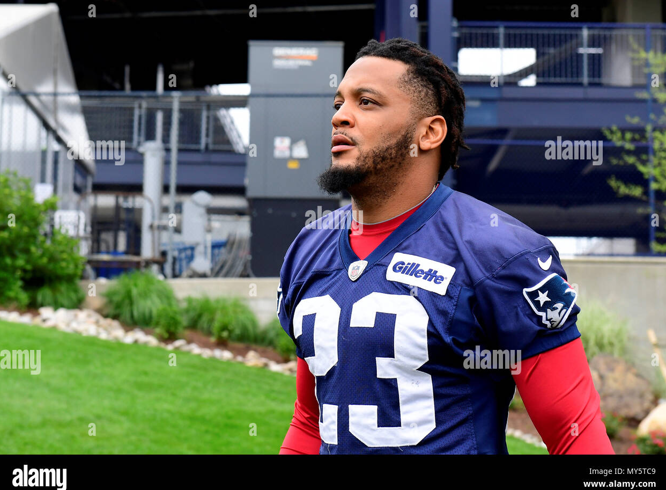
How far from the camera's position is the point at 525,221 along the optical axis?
20.4m

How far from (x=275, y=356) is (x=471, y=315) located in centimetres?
756

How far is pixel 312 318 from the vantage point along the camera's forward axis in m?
1.96

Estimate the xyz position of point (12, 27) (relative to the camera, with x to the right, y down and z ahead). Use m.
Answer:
(-5.36, -3.65, 11.72)

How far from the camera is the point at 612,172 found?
19.1m

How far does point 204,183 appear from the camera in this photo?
66.4 ft

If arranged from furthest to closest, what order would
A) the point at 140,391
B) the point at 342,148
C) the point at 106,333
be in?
the point at 106,333 > the point at 140,391 > the point at 342,148

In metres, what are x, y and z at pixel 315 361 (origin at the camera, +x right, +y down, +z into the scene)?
(-0.05, 0.32, 1.95)

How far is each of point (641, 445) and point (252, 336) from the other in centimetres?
495

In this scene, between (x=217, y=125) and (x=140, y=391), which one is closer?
(x=140, y=391)

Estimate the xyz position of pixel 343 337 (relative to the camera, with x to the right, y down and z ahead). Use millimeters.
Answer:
(29, 246, 1862)

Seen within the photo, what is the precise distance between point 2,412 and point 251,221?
6.09 metres

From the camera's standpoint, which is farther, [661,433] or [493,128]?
[493,128]

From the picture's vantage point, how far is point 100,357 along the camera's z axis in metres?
7.65

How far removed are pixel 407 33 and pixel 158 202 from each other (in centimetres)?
517

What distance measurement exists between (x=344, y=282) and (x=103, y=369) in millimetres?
6009

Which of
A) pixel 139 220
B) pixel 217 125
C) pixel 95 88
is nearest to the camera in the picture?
pixel 139 220

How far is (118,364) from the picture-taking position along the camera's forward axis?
7.55 metres

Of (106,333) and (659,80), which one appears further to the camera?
(659,80)

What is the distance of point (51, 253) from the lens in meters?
9.54

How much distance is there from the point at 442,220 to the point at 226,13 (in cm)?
2002

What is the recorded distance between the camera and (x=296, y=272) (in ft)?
7.15

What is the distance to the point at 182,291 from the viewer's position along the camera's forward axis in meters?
10.3
